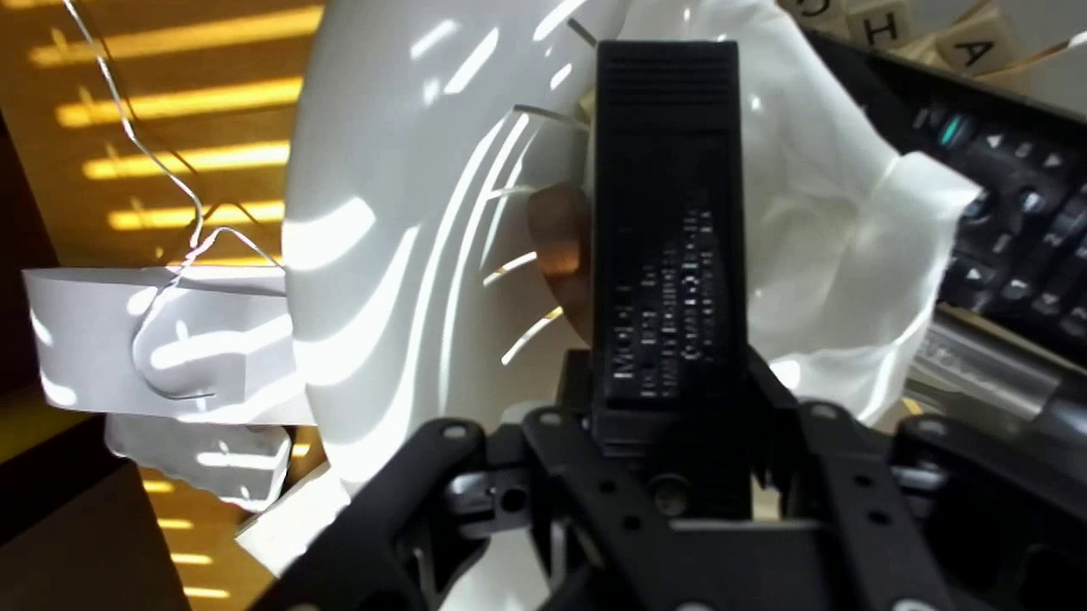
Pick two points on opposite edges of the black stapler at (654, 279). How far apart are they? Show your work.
Actual span ≈ 3.5 cm
Edge pixels: (594, 280), (744, 279)
Apparent span = √((744 - 594)² + (280 - 279)²) = 150 px
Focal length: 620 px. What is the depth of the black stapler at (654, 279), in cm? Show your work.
Depth = focal length × actual span / apparent span = 620 × 3.5 / 150 = 14.5 cm
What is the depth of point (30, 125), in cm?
32.6
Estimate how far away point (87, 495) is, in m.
0.94
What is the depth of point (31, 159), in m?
0.33
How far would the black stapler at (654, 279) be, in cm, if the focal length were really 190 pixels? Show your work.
Depth = focal length × actual span / apparent span = 190 × 3.5 / 150 = 4.4 cm
